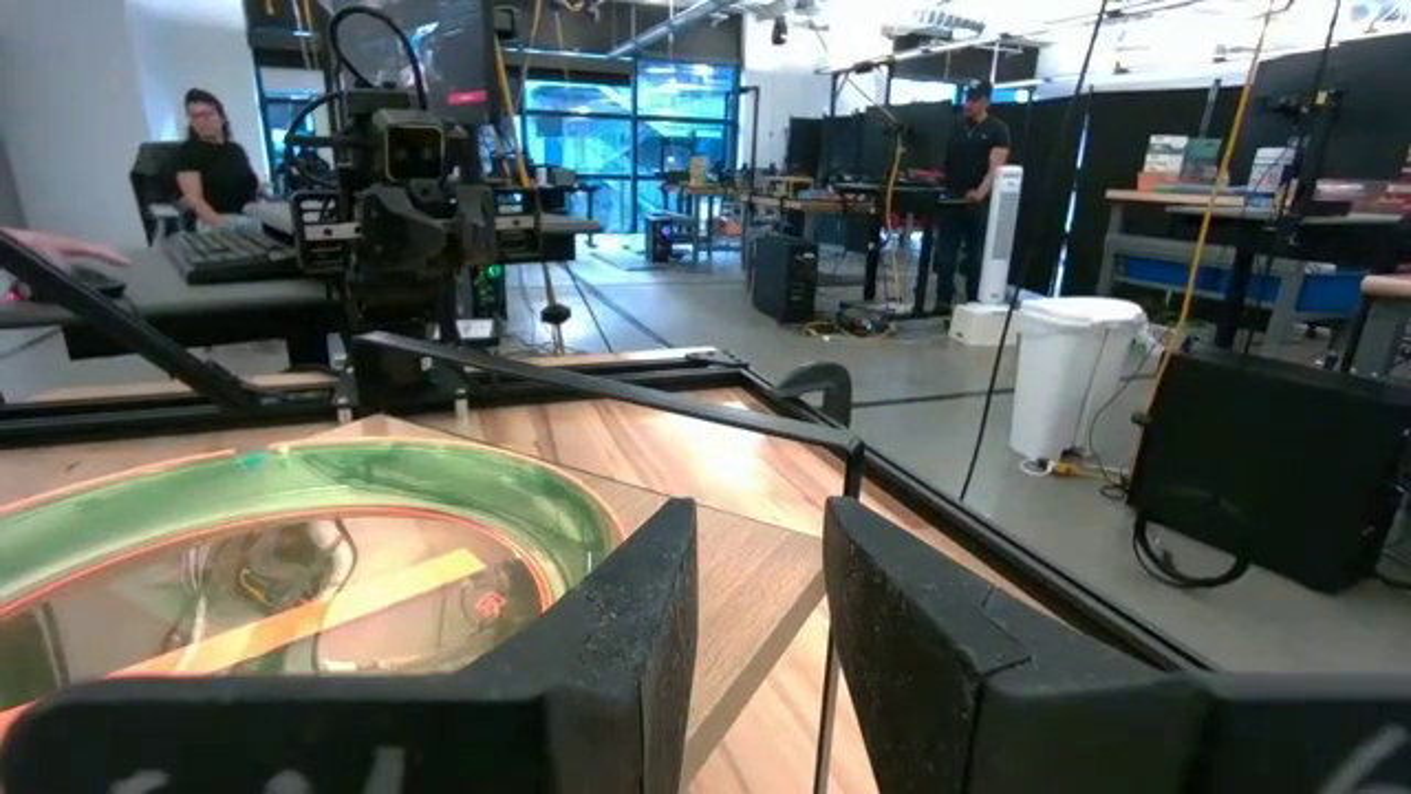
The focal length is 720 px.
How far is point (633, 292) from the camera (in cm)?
554.6
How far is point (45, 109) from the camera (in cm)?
463.3
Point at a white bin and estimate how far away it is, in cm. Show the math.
Pixel: (1074, 329)
Endpoints: (1072, 447), (1083, 298)
Span in pixels = √((1083 - 1072)² + (447 - 298)²) = 149 px
Physical span ≈ 60.5 cm
Depth = focal length × physical span / span in pixels = 720 × 60.5 / 149 = 292.3 cm
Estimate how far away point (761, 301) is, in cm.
523.3
